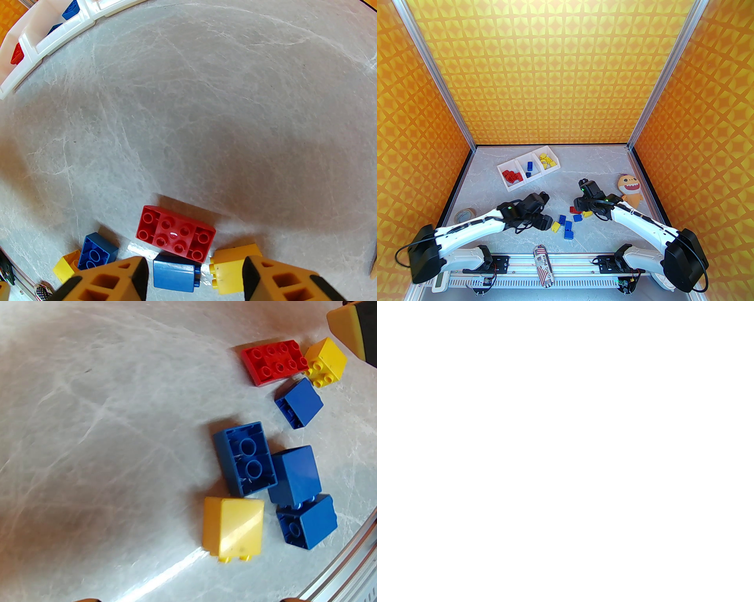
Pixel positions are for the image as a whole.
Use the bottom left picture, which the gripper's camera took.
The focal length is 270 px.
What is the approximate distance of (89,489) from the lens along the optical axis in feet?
0.547

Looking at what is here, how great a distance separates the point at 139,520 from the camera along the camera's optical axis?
0.175 meters

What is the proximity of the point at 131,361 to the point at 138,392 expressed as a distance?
1.04 inches

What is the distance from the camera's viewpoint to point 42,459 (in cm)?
15.9

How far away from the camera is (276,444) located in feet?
0.699

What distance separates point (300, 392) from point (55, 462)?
0.200m

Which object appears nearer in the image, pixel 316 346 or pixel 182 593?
pixel 182 593

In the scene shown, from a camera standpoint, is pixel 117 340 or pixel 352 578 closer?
pixel 117 340

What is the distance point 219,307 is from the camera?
0.215 meters

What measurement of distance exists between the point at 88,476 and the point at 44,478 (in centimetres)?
3.2

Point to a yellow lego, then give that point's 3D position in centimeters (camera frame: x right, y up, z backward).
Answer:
(233,529), at (2.9, -4.9, -16.1)

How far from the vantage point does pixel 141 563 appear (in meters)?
0.171

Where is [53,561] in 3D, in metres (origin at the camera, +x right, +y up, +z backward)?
(-0.094, -0.074, -0.153)

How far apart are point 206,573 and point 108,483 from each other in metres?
0.099

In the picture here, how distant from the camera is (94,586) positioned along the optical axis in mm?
159

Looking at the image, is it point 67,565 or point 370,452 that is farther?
point 370,452

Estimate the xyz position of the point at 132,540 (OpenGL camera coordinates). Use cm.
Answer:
(-3.9, -6.1, -17.1)

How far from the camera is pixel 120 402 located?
18.0 cm
